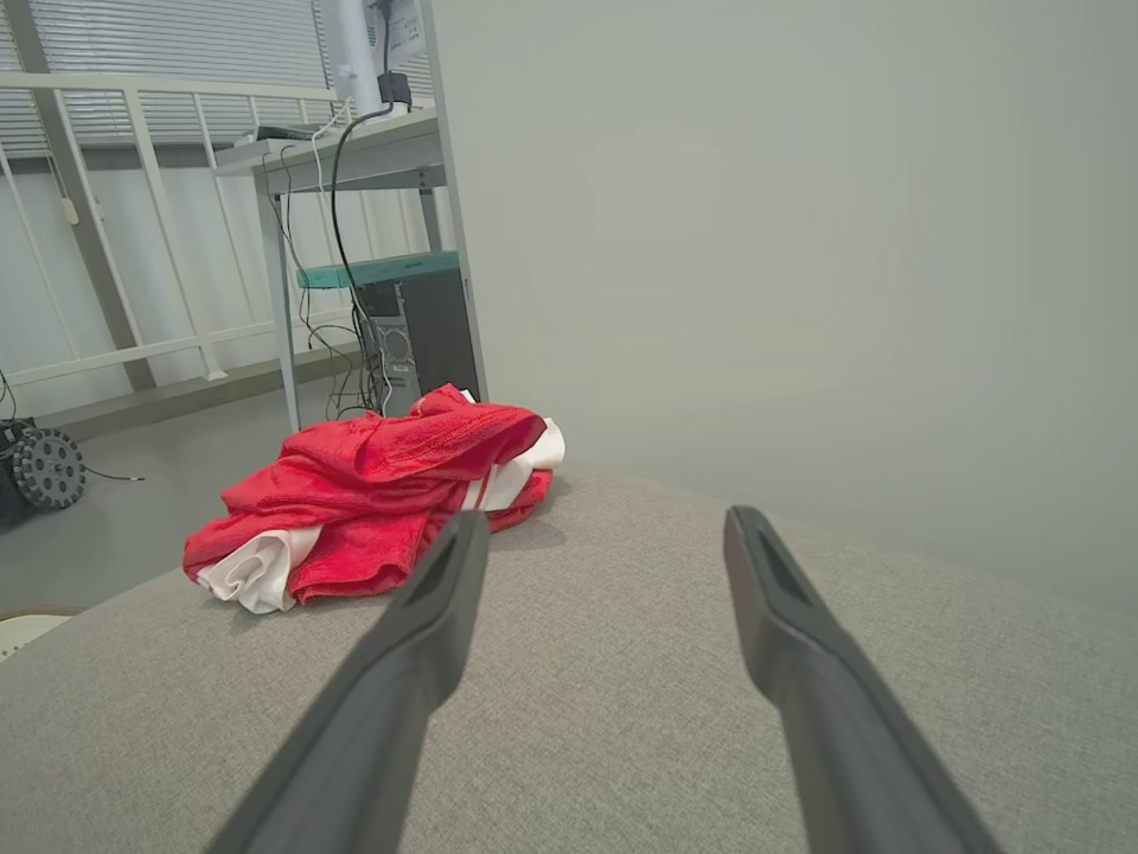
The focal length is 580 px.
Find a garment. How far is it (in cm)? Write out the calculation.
Position in the image: (369, 478)
Opposite edges: (184, 558), (563, 443)
Size in pixels = √((563 - 184)² + (558 - 443)²) = 396 px
True size ≈ 27.7 cm
Distance = focal length × true size / size in pixels = 580 × 27.7 / 396 = 40.6 cm
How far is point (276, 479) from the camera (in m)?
0.39
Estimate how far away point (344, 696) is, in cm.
6.8
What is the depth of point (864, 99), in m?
0.54
